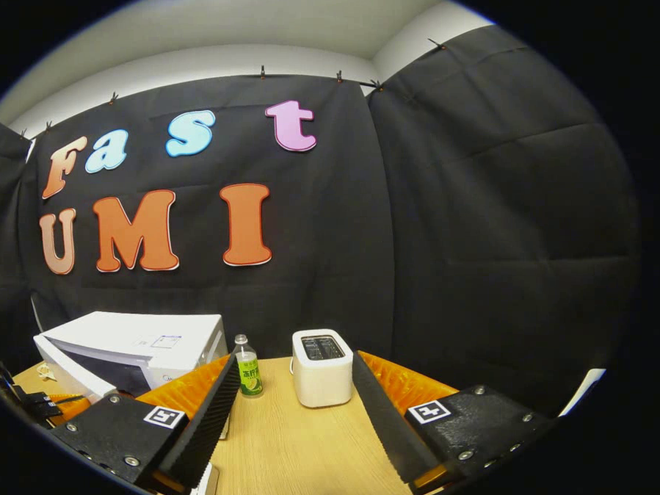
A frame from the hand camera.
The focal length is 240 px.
1. Let me know the depth of pixel (415, 103). Give it in meters. Roughly is fine.
0.72
2. Work out whether pixel (347, 135) or pixel (486, 197) is the more distant one.
pixel (347, 135)
3. Please report the distance between the lens and pixel (325, 414). Give it in meters. Roughly is fine.
0.37
